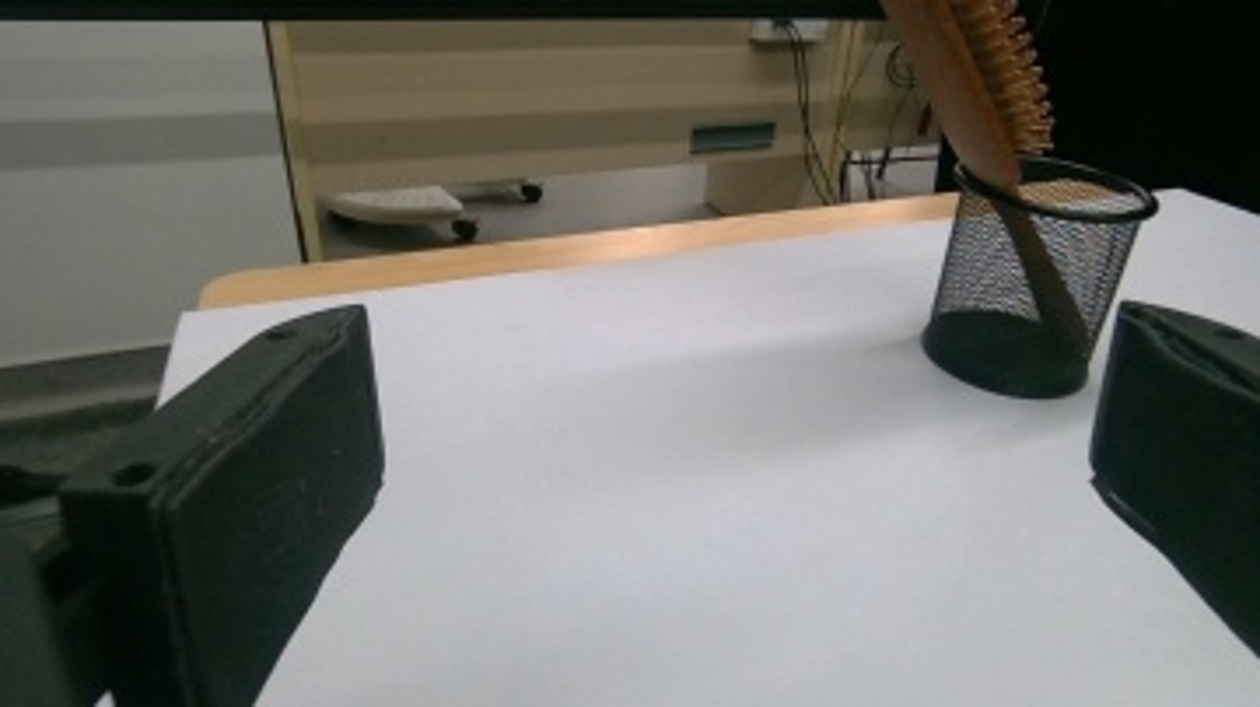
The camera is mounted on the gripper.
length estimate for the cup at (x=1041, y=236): 12.3 centimeters
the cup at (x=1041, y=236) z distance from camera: 33.6 centimeters
